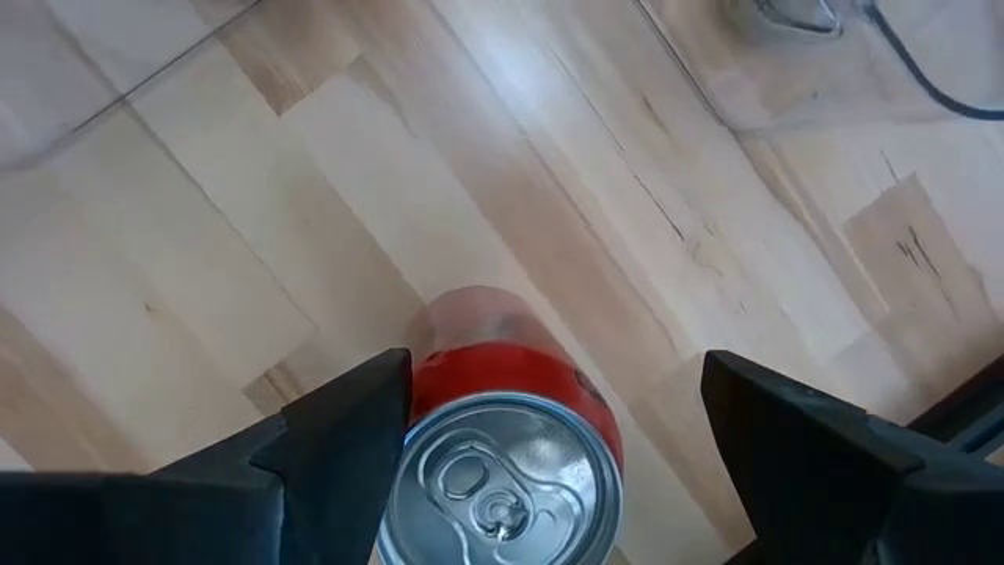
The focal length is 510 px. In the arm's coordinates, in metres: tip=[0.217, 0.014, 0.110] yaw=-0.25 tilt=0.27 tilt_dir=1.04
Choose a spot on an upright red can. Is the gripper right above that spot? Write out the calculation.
Upright red can: at (505, 455)
Spot straight below the gripper: (558, 371)
Error right in the picture ≈ -0.011 m
Error up in the picture ≈ -0.016 m
Picture right, in the arm's axes = (cos(yaw), sin(yaw)) = (cos(-0.25), sin(-0.25)) = (0.969, -0.247)
Picture up, in the arm's axes = (-sin(yaw), cos(yaw)) = (0.247, 0.969)
Move = error right × picture right + error up × picture up = -0.011 × (0.969, -0.247) + (-0.016) × (0.247, 0.969) = (-0.015, -0.013) m
Target = tip + move = (0.217, 0.014) + (-0.015, -0.013) = (0.202, 0.001) m
Distance to move = √((-0.015)² + (-0.013)²) = 0.01985 m
Lined up (within 0.02 m)? 0.01985 < 0.02, so yes
